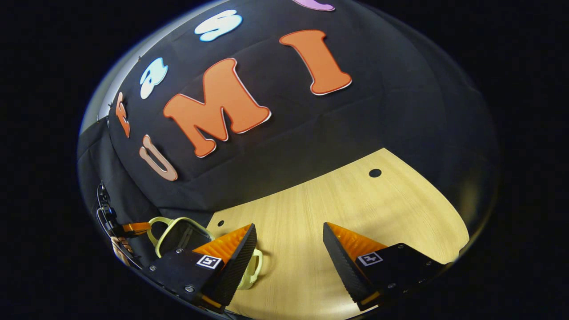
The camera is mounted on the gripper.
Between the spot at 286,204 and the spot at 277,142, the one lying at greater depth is the spot at 286,204.
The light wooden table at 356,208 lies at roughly 43 centimeters from the camera.
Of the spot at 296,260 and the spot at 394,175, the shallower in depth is the spot at 296,260.
